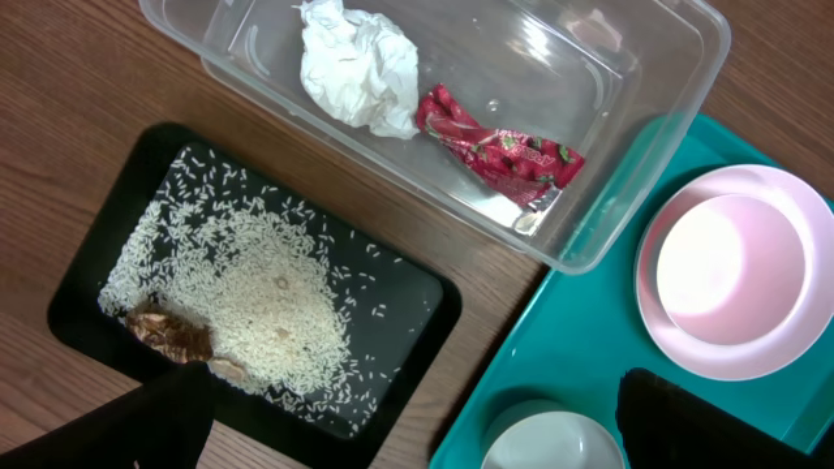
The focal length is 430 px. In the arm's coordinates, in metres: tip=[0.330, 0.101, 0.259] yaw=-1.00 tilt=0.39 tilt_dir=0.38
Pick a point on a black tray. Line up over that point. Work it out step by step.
Black tray: at (404, 339)
Going straight down, the gripper lands at: (392, 252)
Offset right in the picture ≈ 0.011 m
Offset up in the picture ≈ -0.076 m
Picture right, in the arm's axes = (cos(yaw), sin(yaw)) = (cos(-1.00), sin(-1.00)) = (0.540, -0.841)
Picture up, in the arm's axes = (-sin(yaw), cos(yaw)) = (0.841, 0.540)
Move = offset right × picture right + offset up × picture up = 0.011 × (0.540, -0.841) + (-0.076) × (0.841, 0.540) = (-0.058, -0.050) m
Goal = tip + move = (0.330, 0.101) + (-0.058, -0.050) = (0.272, 0.051) m
Distance to move = √((-0.058)² + (-0.050)²) = 0.077 m
Lined up to begin with (within 0.02 m)? 0.077 ≥ 0.02, so no
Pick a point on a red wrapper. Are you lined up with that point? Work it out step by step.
Red wrapper: at (523, 163)
Going straight down, the gripper lands at: (392, 252)
Offset right in the picture ≈ 0.093 m
Offset up in the picture ≈ 0.071 m
Picture right, in the arm's axes = (cos(yaw), sin(yaw)) = (cos(-1.00), sin(-1.00)) = (0.540, -0.841)
Picture up, in the arm's axes = (-sin(yaw), cos(yaw)) = (0.841, 0.540)
Move = offset right × picture right + offset up × picture up = 0.093 × (0.540, -0.841) + 0.071 × (0.841, 0.540) = (0.110, -0.040) m
Goal = tip + move = (0.330, 0.101) + (0.110, -0.040) = (0.440, 0.061) m
Distance to move = √(0.110² + (-0.040)²) = 0.117 m
Lined up (within 0.02 m)? 0.117 ≥ 0.02, so no
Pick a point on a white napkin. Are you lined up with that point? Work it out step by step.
White napkin: at (360, 52)
Going straight down, the gripper lands at: (392, 252)
Offset right in the picture ≈ -0.025 m
Offset up in the picture ≈ 0.149 m
Picture right, in the arm's axes = (cos(yaw), sin(yaw)) = (cos(-1.00), sin(-1.00)) = (0.540, -0.841)
Picture up, in the arm's axes = (-sin(yaw), cos(yaw)) = (0.841, 0.540)
Move = offset right × picture right + offset up × picture up = -0.025 × (0.540, -0.841) + 0.149 × (0.841, 0.540) = (0.112, 0.101) m
Goal = tip + move = (0.330, 0.101) + (0.112, 0.101) = (0.442, 0.202) m
Distance to move = √(0.112² + 0.101²) = 0.151 m
Lined up (within 0.02 m)? 0.151 ≥ 0.02, so no
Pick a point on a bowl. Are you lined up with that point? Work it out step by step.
Bowl: at (731, 259)
Going straight down, the gripper lands at: (392, 252)
Offset right in the picture ≈ 0.293 m
Offset up in the picture ≈ -0.004 m
Picture right, in the arm's axes = (cos(yaw), sin(yaw)) = (cos(-1.00), sin(-1.00)) = (0.540, -0.841)
Picture up, in the arm's axes = (-sin(yaw), cos(yaw)) = (0.841, 0.540)
Move = offset right × picture right + offset up × picture up = 0.293 × (0.540, -0.841) + (-0.004) × (0.841, 0.540) = (0.155, -0.249) m
Goal = tip + move = (0.330, 0.101) + (0.155, -0.249) = (0.485, -0.148) m
Distance to move = √(0.155² + (-0.249)²) = 0.293 m
Lined up (within 0.02 m)? 0.293 ≥ 0.02, so no
